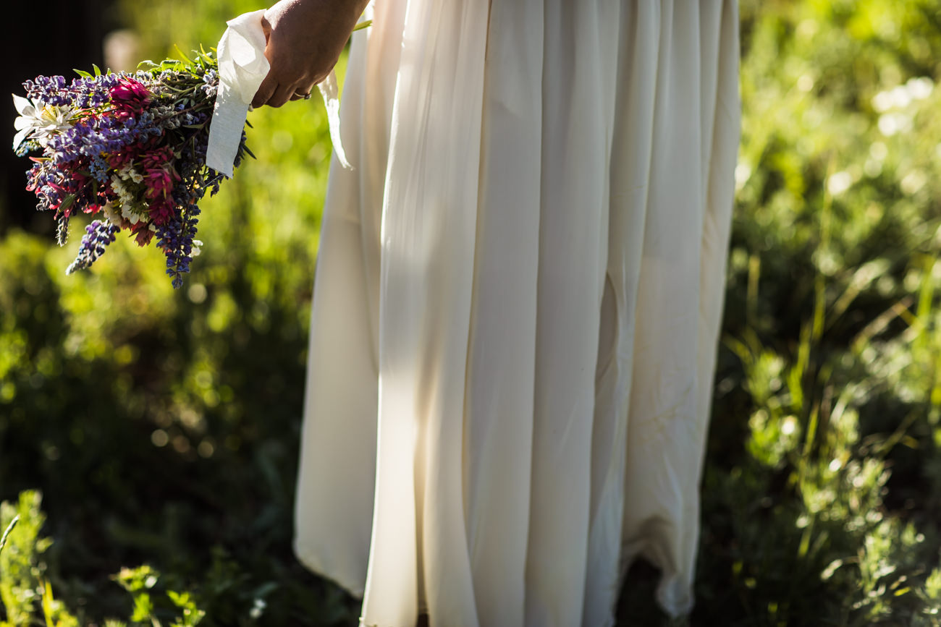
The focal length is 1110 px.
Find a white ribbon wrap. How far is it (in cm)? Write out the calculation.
Position in the image: (244, 90)
Edge pixels: (231, 176), (242, 14)
Size in the image = sqrt((242 - 231)**2 + (176 - 14)**2) = 162 px
Actual size ~ 18.4 cm
Depth = focal length * actual size / size in the image = 1110 * 18.4 / 162 = 126.1 cm
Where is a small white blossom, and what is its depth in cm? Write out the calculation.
Position in the image: (38, 121)
Edge pixels: (13, 122), (74, 116)
Size in the image = sqrt((74 - 13)**2 + (122 - 116)**2) = 61 px
Actual size ~ 6.8 cm
Depth = focal length * actual size / size in the image = 1110 * 6.8 / 61 = 123.7 cm
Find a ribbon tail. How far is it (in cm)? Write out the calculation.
Position in the image: (333, 115)
Edge pixels: (330, 71), (344, 166)
Size in the image = sqrt((344 - 330)**2 + (166 - 71)**2) = 96 px
Actual size ~ 11.9 cm
Depth = focal length * actual size / size in the image = 1110 * 11.9 / 96 = 137.6 cm
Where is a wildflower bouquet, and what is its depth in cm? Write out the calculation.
Position in the image: (124, 155)
Edge pixels: (13, 99), (213, 193)
Size in the image = sqrt((213 - 13)**2 + (193 - 99)**2) = 221 px
Actual size ~ 24.9 cm
Depth = focal length * actual size / size in the image = 1110 * 24.9 / 221 = 125.1 cm
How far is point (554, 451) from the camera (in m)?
1.420
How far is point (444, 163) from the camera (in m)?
1.320
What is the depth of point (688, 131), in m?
1.432
